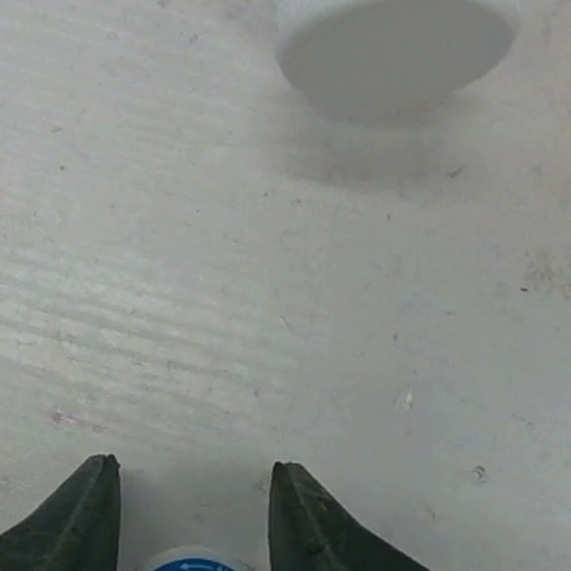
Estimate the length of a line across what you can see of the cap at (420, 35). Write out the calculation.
True size ≈ 3.7 cm
Edge pixels: (279, 35), (514, 35)
Size in the image = 514 − 279 = 235 px
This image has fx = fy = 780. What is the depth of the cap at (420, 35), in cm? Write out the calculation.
Distance = focal length × true size ÷ size in the image = 780 × 3.7 ÷ 235 = 12.3 cm
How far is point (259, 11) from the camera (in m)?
0.172
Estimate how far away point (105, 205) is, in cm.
16.5
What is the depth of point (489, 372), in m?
0.164
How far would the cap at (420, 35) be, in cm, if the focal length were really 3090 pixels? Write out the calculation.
Distance = focal length × true size ÷ size in the image = 3090 × 3.7 ÷ 235 = 48.7 cm
